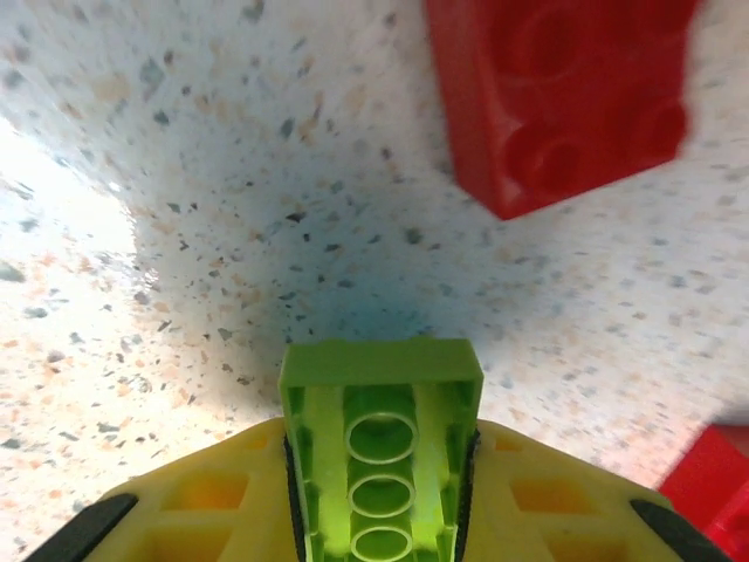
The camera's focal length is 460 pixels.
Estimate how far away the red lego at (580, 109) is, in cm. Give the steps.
Actual span ~ 3.5 cm
Endpoints: (446, 109), (685, 109)
Span in pixels = 685 - 446 = 239 px
Distance from the camera = focal length * actual span / span in pixels = 460 * 3.5 / 239 = 6.7 cm
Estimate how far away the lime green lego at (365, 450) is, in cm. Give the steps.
Actual span ~ 2.9 cm
Endpoints: (293, 450), (466, 450)
Span in pixels = 466 - 293 = 173 px
Distance from the camera = focal length * actual span / span in pixels = 460 * 2.9 / 173 = 7.7 cm
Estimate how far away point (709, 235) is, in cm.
10.6
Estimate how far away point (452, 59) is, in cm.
6.6
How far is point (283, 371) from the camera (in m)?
0.071
